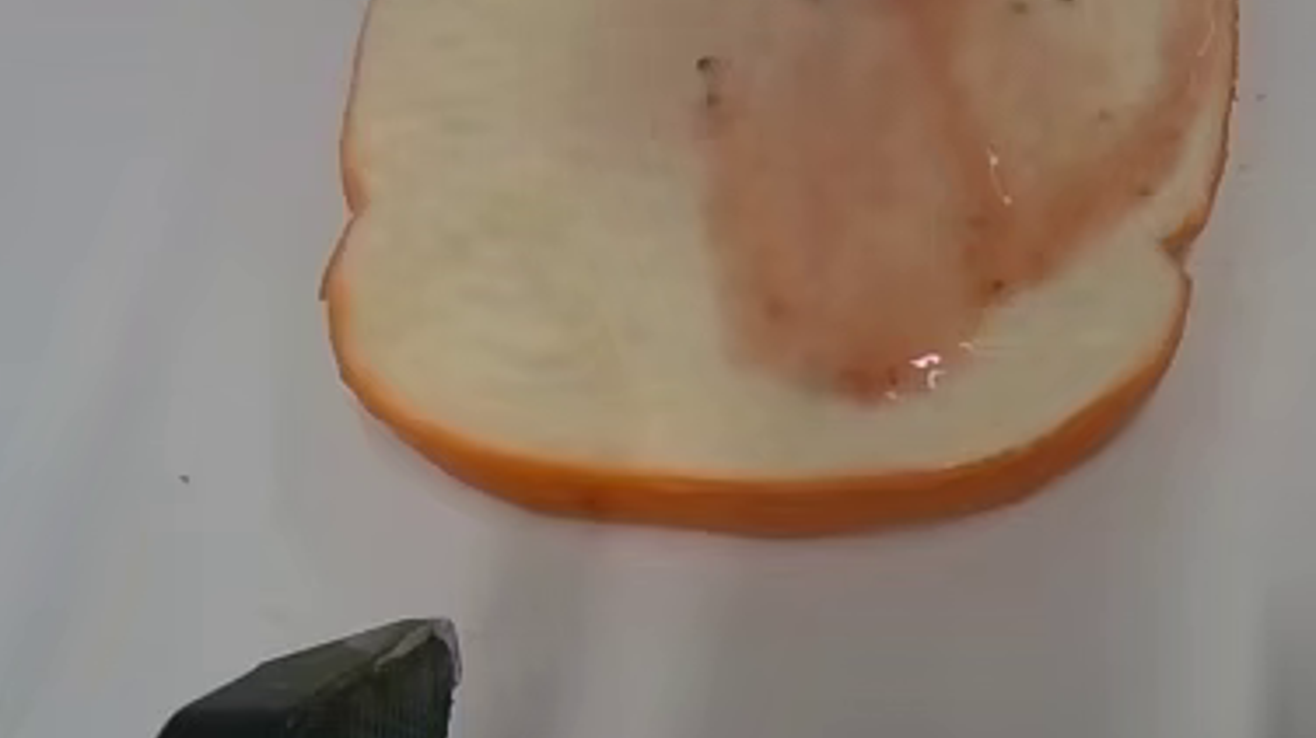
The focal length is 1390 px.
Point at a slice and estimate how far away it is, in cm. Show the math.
Pixel: (729, 250)
Endpoints: (355, 88), (1226, 122)
Apparent size = √((1226 - 355)² + (122 - 88)²) = 872 px
Real size ≈ 10.1 cm
Depth = focal length × real size / apparent size = 1390 × 10.1 / 872 = 16.1 cm
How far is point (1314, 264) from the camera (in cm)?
15.3
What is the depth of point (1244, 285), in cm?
15.3
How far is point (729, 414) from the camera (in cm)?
14.5
